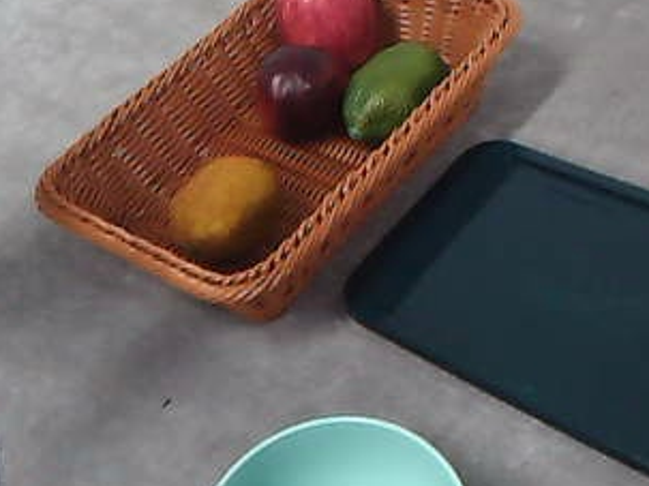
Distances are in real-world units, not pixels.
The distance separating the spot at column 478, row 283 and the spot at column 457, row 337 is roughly 0.039 m.
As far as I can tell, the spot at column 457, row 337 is 0.517 m from the camera.
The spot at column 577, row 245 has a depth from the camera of 0.544 m.
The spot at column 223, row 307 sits 0.571 m from the camera.
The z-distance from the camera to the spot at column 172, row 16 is 0.801 m.
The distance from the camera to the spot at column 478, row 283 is 0.540 m.
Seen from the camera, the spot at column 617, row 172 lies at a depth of 0.580 m.
